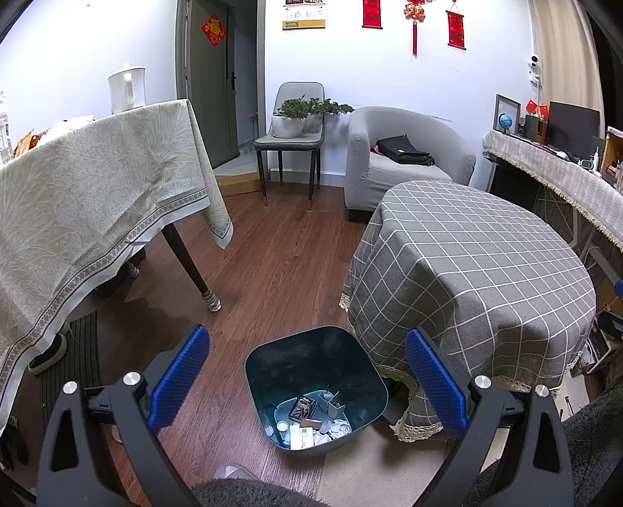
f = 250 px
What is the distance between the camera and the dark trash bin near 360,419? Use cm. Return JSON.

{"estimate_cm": 48.5}

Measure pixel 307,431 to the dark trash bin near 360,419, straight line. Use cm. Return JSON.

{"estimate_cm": 13.3}

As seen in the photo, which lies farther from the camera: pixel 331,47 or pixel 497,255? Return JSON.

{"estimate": "pixel 331,47"}

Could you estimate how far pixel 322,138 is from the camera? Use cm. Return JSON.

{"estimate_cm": 151.5}

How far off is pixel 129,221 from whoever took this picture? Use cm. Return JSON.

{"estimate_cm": 39.5}

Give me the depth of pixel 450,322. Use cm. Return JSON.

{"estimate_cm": 25.3}

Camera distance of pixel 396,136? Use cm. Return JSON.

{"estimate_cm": 150.3}

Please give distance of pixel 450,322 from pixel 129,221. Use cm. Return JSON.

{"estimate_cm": 56.2}

